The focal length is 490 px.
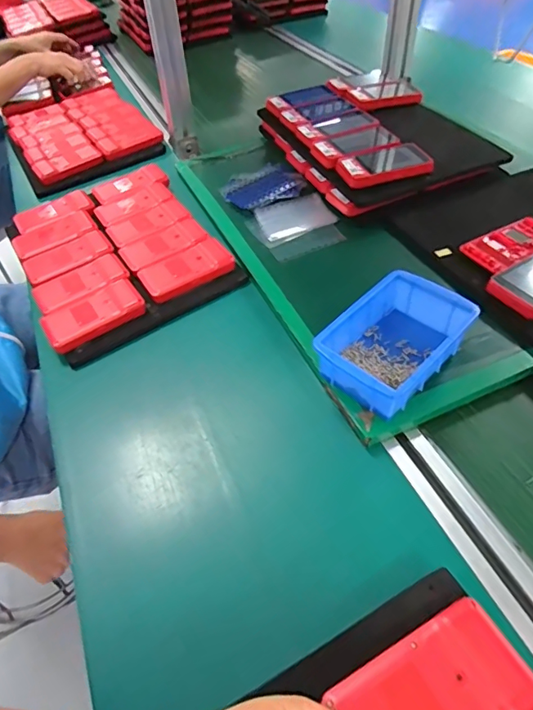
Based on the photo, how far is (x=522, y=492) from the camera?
17.89 inches

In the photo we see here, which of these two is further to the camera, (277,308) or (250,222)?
(250,222)

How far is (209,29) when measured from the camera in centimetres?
133.2

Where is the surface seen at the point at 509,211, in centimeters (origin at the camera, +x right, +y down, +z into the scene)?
(32.7, -19.6, 67.2)

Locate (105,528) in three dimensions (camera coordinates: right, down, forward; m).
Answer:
(-0.147, 0.156, 0.445)

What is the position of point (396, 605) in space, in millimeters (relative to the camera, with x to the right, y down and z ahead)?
(89, 173, 360)

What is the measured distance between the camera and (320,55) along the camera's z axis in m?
1.273

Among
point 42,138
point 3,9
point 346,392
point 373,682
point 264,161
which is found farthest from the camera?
point 3,9

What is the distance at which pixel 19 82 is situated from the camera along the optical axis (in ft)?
3.422

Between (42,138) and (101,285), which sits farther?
(42,138)

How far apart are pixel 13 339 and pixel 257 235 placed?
407 millimetres

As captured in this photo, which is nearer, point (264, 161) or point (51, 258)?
point (51, 258)

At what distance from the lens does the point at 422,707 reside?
1.016 ft

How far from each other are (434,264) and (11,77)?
103.5 centimetres

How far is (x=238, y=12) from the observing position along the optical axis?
1.341 metres

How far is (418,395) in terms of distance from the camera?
1.625ft

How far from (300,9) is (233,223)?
44.57 inches

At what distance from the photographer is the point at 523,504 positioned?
449mm

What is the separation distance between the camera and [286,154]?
78.8 cm

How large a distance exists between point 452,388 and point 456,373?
0.058 ft

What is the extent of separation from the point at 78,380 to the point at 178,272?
0.190m

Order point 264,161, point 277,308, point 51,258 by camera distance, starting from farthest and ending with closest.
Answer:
point 264,161, point 51,258, point 277,308

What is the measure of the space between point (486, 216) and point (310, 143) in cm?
28.1
